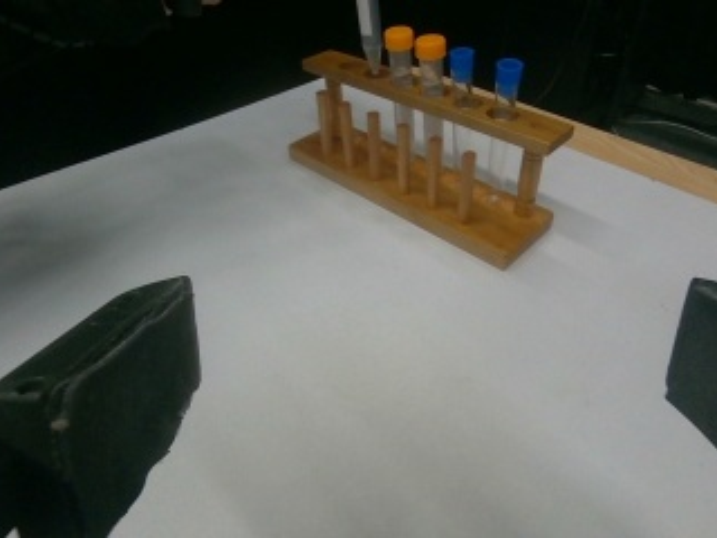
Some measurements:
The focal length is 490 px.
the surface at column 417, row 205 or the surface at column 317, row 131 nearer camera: surface at column 417, row 205
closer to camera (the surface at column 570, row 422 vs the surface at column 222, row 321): surface at column 570, row 422
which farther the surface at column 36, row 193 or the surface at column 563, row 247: surface at column 36, row 193
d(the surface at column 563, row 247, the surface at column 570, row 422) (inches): 5.8
